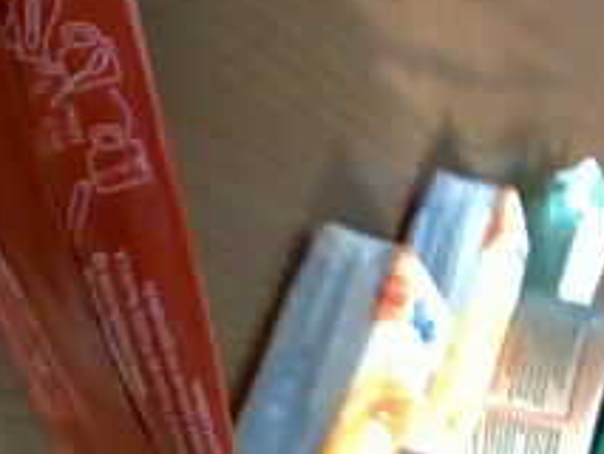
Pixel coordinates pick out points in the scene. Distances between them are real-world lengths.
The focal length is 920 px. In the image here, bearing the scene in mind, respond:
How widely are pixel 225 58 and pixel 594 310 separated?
0.180m

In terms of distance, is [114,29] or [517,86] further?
[517,86]

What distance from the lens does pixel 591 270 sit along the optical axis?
0.387m

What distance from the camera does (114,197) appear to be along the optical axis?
7.3 cm

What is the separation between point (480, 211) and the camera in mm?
261

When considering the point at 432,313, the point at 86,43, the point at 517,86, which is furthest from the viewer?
the point at 517,86

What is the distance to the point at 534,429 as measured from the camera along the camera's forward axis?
0.285 m

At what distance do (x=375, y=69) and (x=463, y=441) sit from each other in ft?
0.390

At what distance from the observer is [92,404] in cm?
7.9

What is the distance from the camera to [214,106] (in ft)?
0.567

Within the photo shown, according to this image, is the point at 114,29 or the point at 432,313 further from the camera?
the point at 432,313

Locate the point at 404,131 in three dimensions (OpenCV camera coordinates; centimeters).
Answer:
(2.6, -2.5, 25.5)

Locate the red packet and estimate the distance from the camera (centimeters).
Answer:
(46,163), 7.2 centimeters

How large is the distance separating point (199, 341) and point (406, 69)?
180mm

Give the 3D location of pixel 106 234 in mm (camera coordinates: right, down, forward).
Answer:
(-16, 1, 73)

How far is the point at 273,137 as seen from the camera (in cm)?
19.5

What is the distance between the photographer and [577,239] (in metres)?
0.360
